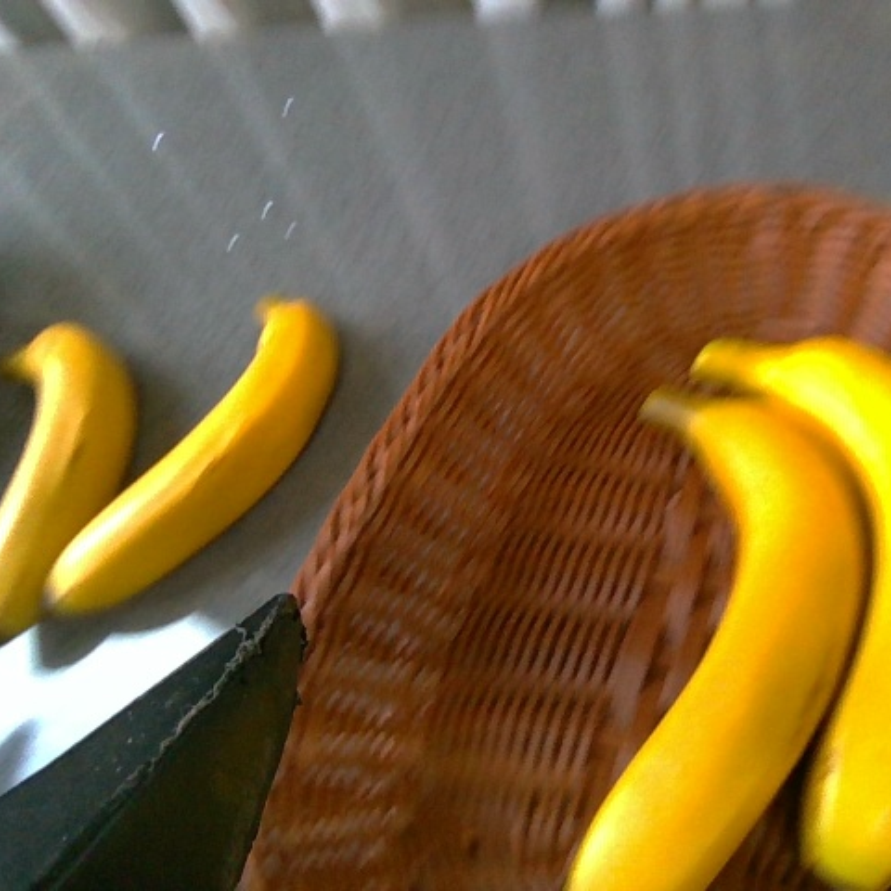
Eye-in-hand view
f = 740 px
(1) Looking at this photo, what's the depth of the woven wicker basket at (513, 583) (meters)?
Solution: 0.282
(2) Relative to the gripper, how far over to the left or right is the woven wicker basket (meters)?
Solution: 0.022 to the left
